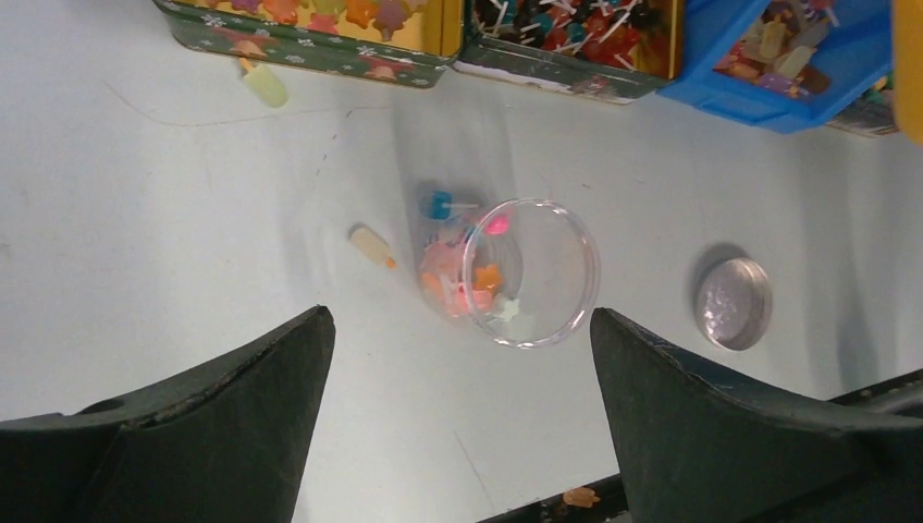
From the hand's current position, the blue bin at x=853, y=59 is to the right.
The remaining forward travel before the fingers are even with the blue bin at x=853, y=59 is 278 mm.
